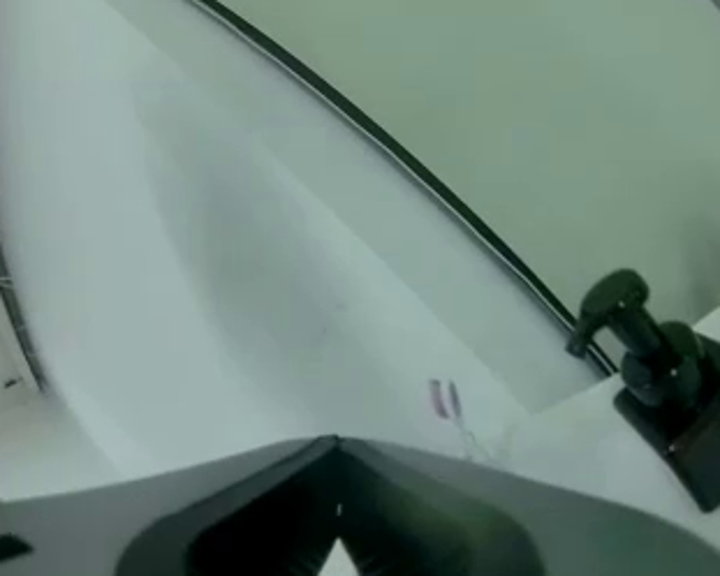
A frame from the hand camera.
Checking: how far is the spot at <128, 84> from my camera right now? approx. 356 mm
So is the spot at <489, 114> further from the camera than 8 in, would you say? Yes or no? yes
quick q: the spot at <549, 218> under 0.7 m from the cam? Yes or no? yes
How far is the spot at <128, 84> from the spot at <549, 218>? approx. 547 mm
